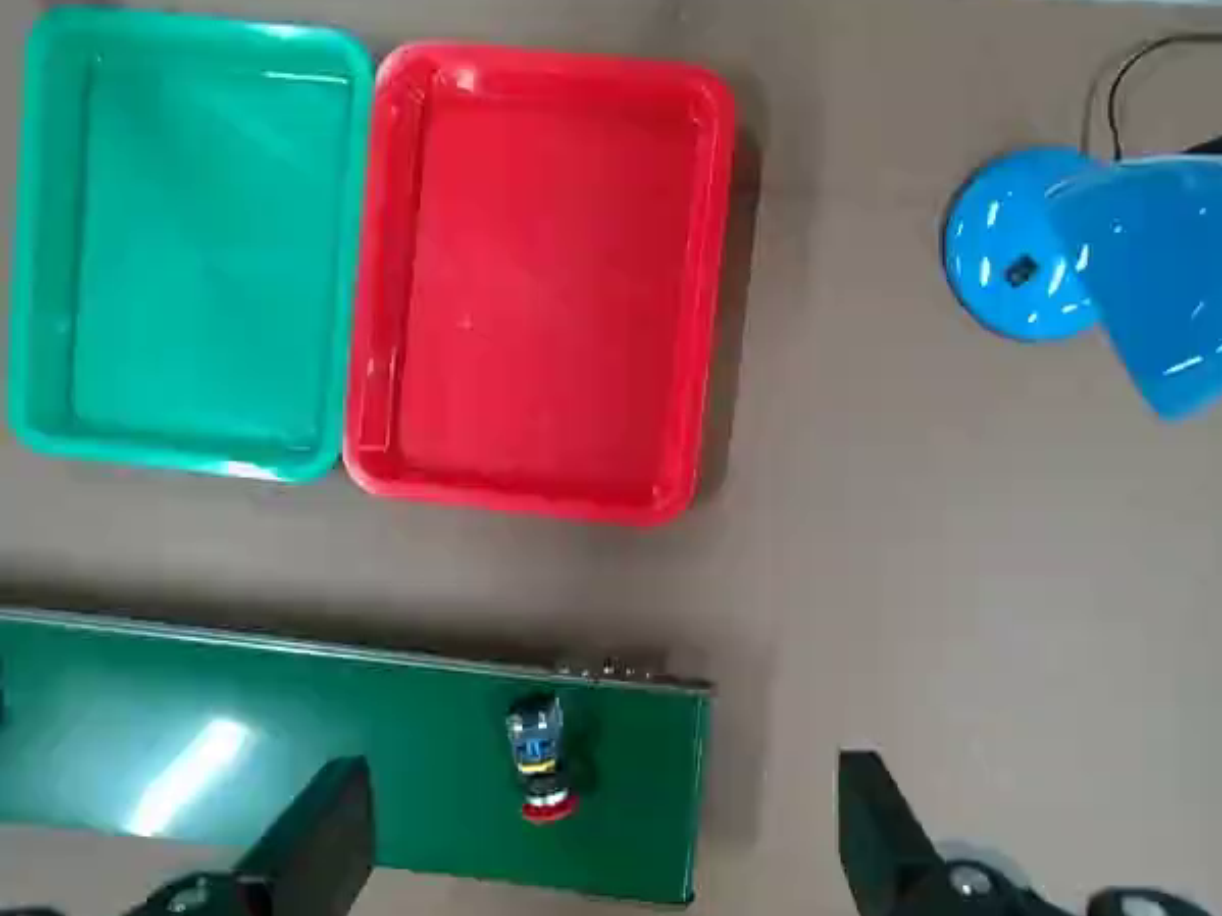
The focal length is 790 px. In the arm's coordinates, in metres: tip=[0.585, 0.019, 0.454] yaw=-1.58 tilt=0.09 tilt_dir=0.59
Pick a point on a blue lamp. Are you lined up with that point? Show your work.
Blue lamp: pixel (1176, 251)
Spot straight below the gripper: (676, 526)
Error right in the picture ≈ 0.192 m
Error up in the picture ≈ 0.132 m
Picture right, in the arm's axes = (cos(yaw), sin(yaw)) = (cos(-1.58), sin(-1.58)) = (-0.009, -1.000)
Picture up, in the arm's axes = (-sin(yaw), cos(yaw)) = (1.000, -0.009)
Move = error right * picture right + error up * picture up = 0.192 * (-0.009, -1.000) + 0.132 * (1.000, -0.009) = (0.130, -0.193) m
Target = tip + move = (0.585, 0.019) + (0.130, -0.193) = (0.715, -0.174) m
Distance to move = sqrt(0.130^2 + (-0.193)^2) = 0.233 m
Lined up (within 0.02 m)? 0.233 >= 0.02, so no
